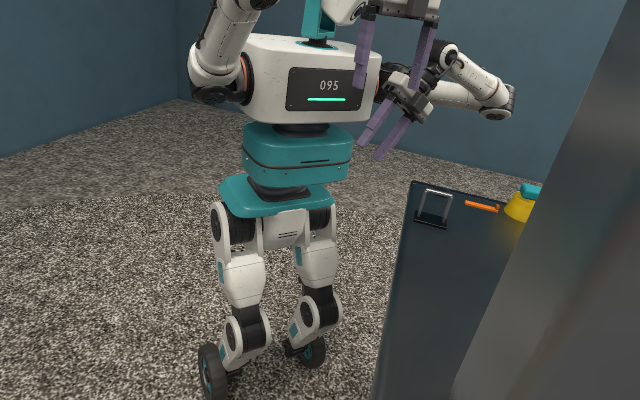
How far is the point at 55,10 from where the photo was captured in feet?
9.582

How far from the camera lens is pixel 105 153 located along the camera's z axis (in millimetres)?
3117

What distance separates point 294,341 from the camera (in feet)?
4.706

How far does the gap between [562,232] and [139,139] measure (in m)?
3.617

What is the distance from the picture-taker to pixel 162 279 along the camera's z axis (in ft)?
6.468

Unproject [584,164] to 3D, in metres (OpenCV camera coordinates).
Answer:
(0.233, -0.031, 0.350)

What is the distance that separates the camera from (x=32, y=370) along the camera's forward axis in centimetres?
145.6

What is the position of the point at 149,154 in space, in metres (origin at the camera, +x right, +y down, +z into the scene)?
(-1.379, -0.368, 3.218)

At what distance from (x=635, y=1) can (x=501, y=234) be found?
844 mm

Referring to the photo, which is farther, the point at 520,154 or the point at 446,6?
the point at 520,154

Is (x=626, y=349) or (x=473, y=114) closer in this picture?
(x=626, y=349)

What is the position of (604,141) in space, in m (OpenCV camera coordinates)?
(0.232, -0.048, 0.325)

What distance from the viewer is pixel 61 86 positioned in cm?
313.1

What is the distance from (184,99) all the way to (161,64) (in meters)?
0.504

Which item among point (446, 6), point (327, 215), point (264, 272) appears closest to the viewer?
point (264, 272)

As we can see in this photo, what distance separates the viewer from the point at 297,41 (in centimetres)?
92.7

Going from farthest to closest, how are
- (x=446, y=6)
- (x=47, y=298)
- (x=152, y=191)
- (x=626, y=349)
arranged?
(x=446, y=6) > (x=152, y=191) > (x=47, y=298) > (x=626, y=349)

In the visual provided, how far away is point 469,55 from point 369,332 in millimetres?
2887

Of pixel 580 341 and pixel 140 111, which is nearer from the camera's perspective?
pixel 580 341

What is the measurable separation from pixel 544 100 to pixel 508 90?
3094mm

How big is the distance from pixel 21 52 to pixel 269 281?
94.98 inches

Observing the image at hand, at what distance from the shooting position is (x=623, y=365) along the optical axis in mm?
322

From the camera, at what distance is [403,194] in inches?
127.92
